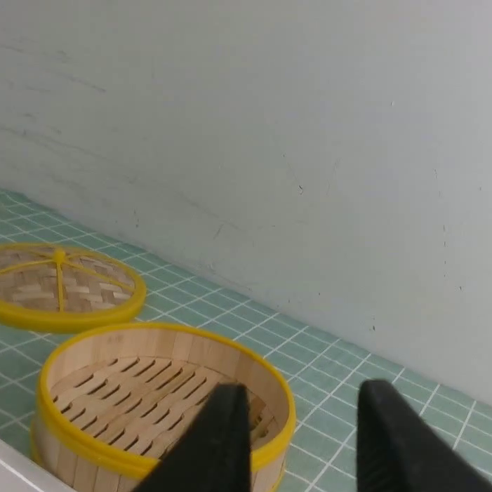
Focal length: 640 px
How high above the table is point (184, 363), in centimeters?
Relative to the table, the height of point (184, 363) is 3.0 centimeters.

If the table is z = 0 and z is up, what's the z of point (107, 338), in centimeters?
Measured up from the table, point (107, 338) is at 5.4 centimeters.

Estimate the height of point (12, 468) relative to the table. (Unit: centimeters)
Relative to the table, the height of point (12, 468) is 1.6 centimeters.

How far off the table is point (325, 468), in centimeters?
Point (325, 468) is 0.0 centimeters above the table.

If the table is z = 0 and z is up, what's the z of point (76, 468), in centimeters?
Relative to the table, the height of point (76, 468) is 3.5 centimeters.

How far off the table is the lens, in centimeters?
The lens's height over the table is 37.2 centimeters.

